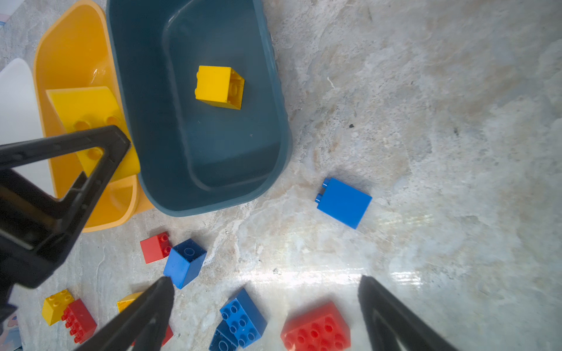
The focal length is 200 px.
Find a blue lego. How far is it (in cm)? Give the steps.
Pixel: (343, 202)
Edges: (333, 217), (350, 186)
Size in pixels = sqrt((350 - 333)^2 + (217 - 186)^2) = 35 px
Actual size ≈ 3.1 cm
Depth = focal length * actual size / size in pixels = 200 * 3.1 / 35 = 17.7 cm
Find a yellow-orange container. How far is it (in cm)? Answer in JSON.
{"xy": [72, 60], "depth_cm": 28.4}
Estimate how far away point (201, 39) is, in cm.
24.0
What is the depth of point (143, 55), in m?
0.231
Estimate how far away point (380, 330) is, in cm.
7.9
